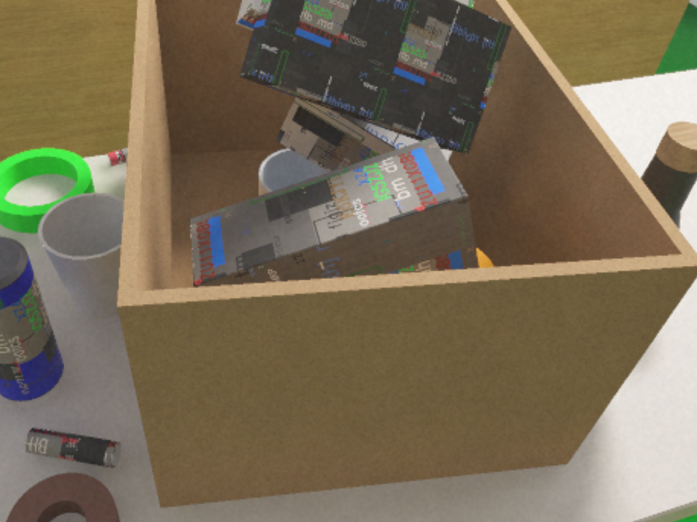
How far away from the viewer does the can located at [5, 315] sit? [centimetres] 43.8 cm
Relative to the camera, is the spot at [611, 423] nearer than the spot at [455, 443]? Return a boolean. false
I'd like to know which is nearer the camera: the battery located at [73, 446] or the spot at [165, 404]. the spot at [165, 404]
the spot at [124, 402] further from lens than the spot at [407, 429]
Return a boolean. true
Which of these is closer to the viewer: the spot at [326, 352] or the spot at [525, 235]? the spot at [326, 352]
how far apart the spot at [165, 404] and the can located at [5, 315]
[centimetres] 14.6 cm
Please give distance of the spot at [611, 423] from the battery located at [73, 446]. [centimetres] 40.9 cm
